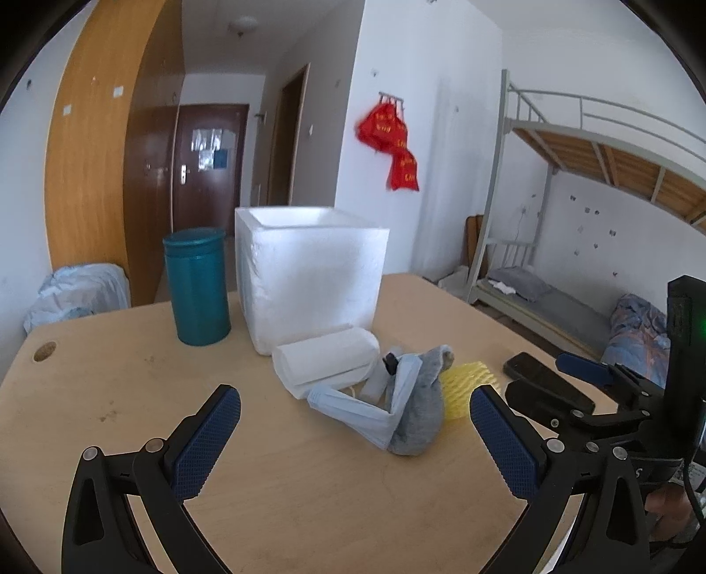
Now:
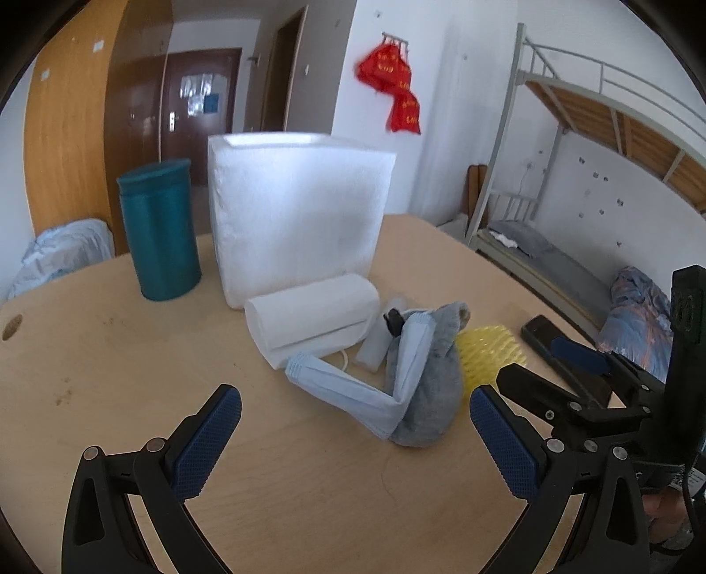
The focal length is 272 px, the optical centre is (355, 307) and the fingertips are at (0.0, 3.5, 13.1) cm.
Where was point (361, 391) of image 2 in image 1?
[364, 408]
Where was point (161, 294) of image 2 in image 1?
[197, 340]
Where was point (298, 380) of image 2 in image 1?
[317, 405]
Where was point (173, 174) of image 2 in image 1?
[212, 243]
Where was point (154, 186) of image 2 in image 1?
[196, 251]
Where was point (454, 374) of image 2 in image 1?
[437, 400]
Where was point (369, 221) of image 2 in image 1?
[370, 284]
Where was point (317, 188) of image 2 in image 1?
[329, 260]
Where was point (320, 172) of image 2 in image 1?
[331, 247]
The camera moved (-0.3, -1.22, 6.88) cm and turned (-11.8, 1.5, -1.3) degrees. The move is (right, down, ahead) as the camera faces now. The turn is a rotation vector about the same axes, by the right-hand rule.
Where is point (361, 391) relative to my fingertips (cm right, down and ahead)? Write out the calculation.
Match in image 1: (364, 408)
Lens distortion: too large to triangulate
Depth ≈ 16.1 cm
Right of the camera ≈ 0.4 cm
Down from the camera ≈ 5.2 cm
Offset = (right, down, depth) - fingertips = (0.4, 5.2, 16.1) - (0.0, 3.5, 13.1) = (0.4, 1.7, 3.0) cm
Between the fingers? no
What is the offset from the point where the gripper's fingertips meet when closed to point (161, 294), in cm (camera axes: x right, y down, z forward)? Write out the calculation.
Match in image 1: (197, 340)
Lens distortion: too large to triangulate
Depth ≈ 24.8 cm
Right of the camera ≈ -21.7 cm
Down from the camera ≈ -1.4 cm
Offset = (right, down, depth) - fingertips = (-21.7, -1.4, 24.8) - (0.0, 3.5, 13.1) = (-21.7, -4.9, 11.7) cm
Between the fingers? no
